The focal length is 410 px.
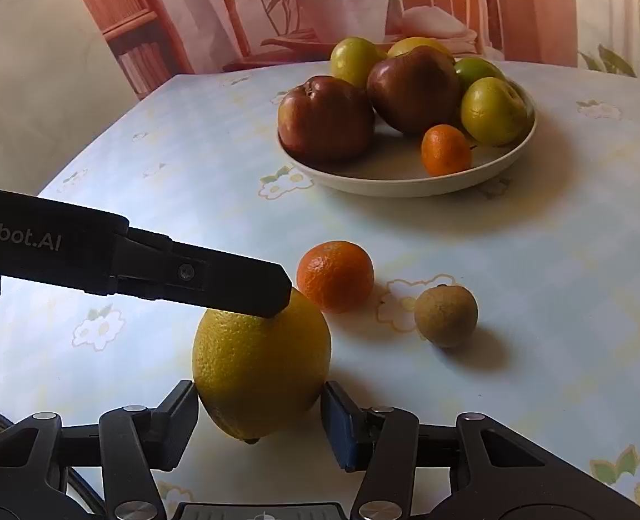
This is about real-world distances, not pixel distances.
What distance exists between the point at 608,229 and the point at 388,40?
442 millimetres

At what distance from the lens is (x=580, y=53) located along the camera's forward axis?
429 millimetres

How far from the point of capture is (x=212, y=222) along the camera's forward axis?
0.954ft

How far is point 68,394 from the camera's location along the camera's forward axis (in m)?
0.21

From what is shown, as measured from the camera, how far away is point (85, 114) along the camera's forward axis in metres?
0.91

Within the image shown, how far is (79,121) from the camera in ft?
3.00

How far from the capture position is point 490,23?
453 mm

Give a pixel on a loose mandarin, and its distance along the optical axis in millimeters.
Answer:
(335, 276), 190 millimeters

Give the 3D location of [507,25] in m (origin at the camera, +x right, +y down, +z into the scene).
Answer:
(0.258, -0.310, 0.447)

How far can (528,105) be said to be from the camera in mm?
260

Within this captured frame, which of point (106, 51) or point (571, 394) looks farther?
point (106, 51)

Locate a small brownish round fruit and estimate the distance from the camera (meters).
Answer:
(445, 315), 0.164 meters

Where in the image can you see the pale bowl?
(395, 180)

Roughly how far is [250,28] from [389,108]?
46.1cm

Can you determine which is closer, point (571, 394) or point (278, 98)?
point (571, 394)

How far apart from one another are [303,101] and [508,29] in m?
0.39

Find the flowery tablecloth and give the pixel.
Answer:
(584, 294)

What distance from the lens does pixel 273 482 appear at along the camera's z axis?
0.15 m

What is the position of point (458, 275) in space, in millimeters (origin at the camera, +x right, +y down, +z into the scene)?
(72, 7, 207)

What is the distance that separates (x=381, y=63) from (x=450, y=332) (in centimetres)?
19.6

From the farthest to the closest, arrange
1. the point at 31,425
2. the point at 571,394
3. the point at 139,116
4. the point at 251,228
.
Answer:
the point at 139,116, the point at 251,228, the point at 571,394, the point at 31,425

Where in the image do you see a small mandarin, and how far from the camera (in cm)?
(446, 149), 23.0 cm
